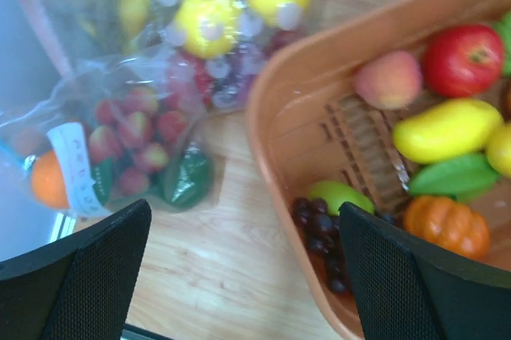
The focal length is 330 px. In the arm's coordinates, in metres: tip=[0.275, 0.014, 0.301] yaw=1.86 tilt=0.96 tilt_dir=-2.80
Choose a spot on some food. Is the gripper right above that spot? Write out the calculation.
Food: pixel (463, 60)
Spot straight below the gripper: (261, 201)
Error right in the image ≈ 0.212 m
Error up in the image ≈ 0.147 m
Image right, in the arm's axes = (cos(yaw), sin(yaw)) = (cos(1.86), sin(1.86)) = (-0.285, 0.958)
Image up, in the arm's axes = (-sin(yaw), cos(yaw)) = (-0.958, -0.285)
Move = error right × image right + error up × image up = 0.212 × (-0.285, 0.958) + 0.147 × (-0.958, -0.285) = (-0.201, 0.161) m
New position = tip + move = (0.275, 0.014) + (-0.201, 0.161) = (0.074, 0.175) m
Distance to move = √((-0.201)² + 0.161²) = 0.258 m
Lined up (within 0.02 m)? 0.258 ≥ 0.02, so no
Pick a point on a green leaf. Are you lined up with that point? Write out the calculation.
Green leaf: pixel (464, 174)
Spot straight below the gripper: (261, 201)
Error right in the image ≈ 0.223 m
Error up in the image ≈ 0.031 m
Image right, in the arm's axes = (cos(yaw), sin(yaw)) = (cos(1.86), sin(1.86)) = (-0.285, 0.958)
Image up, in the arm's axes = (-sin(yaw), cos(yaw)) = (-0.958, -0.285)
Move = error right × image right + error up × image up = 0.223 × (-0.285, 0.958) + 0.031 × (-0.958, -0.285) = (-0.093, 0.205) m
New position = tip + move = (0.275, 0.014) + (-0.093, 0.205) = (0.182, 0.219) m
Distance to move = √((-0.093)² + 0.205²) = 0.225 m
Lined up (within 0.02 m)? 0.225 ≥ 0.02, so no
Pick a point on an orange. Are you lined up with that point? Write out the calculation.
Orange: pixel (46, 176)
Spot straight below the gripper: (261, 201)
Error right in the image ≈ -0.243 m
Error up in the image ≈ 0.026 m
Image right, in the arm's axes = (cos(yaw), sin(yaw)) = (cos(1.86), sin(1.86)) = (-0.285, 0.958)
Image up, in the arm's axes = (-sin(yaw), cos(yaw)) = (-0.958, -0.285)
Move = error right × image right + error up × image up = -0.243 × (-0.285, 0.958) + 0.026 × (-0.958, -0.285) = (0.044, -0.240) m
New position = tip + move = (0.275, 0.014) + (0.044, -0.240) = (0.319, -0.226) m
Distance to move = √(0.044² + (-0.240)²) = 0.244 m
Lined up (within 0.02 m)? 0.244 ≥ 0.02, so no
